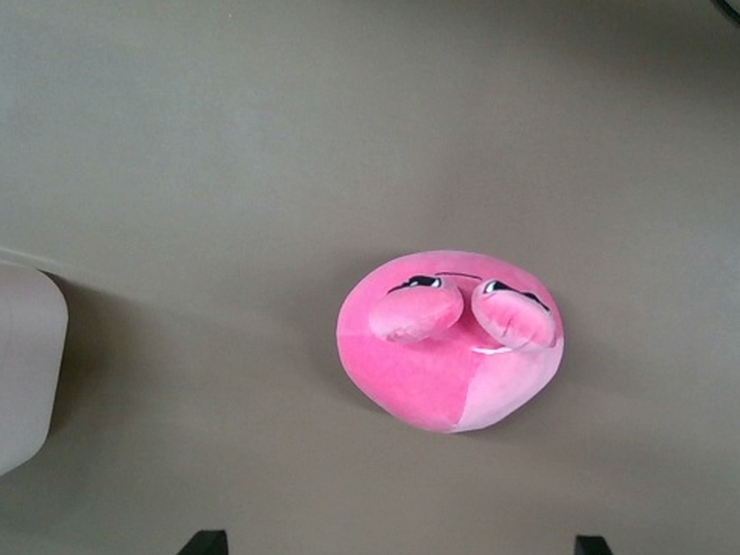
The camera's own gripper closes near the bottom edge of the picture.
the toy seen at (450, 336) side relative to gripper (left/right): Right
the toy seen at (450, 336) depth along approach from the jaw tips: 24.9 cm
